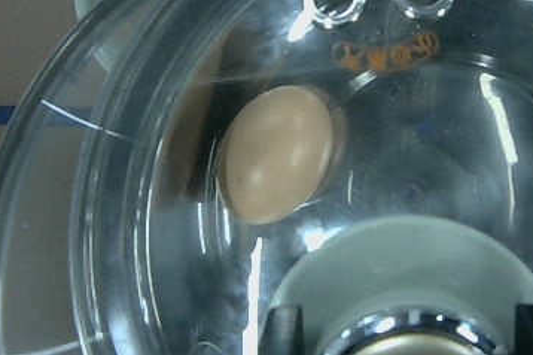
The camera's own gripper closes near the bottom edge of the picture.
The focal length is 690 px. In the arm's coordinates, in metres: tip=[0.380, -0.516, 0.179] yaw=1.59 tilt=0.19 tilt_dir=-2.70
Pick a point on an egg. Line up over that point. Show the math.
Egg: pixel (279, 142)
Going straight down, the gripper lands at: (406, 343)
Error right in the image: about -0.048 m
Error up in the image: about 0.046 m
Image right, in the arm's axes = (cos(yaw), sin(yaw)) = (cos(1.59), sin(1.59)) = (-0.019, 1.000)
Image up, in the arm's axes = (-sin(yaw), cos(yaw)) = (-1.000, -0.019)
Move = error right * image right + error up * image up = -0.048 * (-0.019, 1.000) + 0.046 * (-1.000, -0.019) = (-0.045, -0.049) m
New position = tip + move = (0.380, -0.516) + (-0.045, -0.049) = (0.335, -0.565) m
Length of the move = sqrt((-0.045)^2 + (-0.049)^2) = 0.067 m
Already lined up (within 0.02 m)? 0.067 >= 0.02, so no
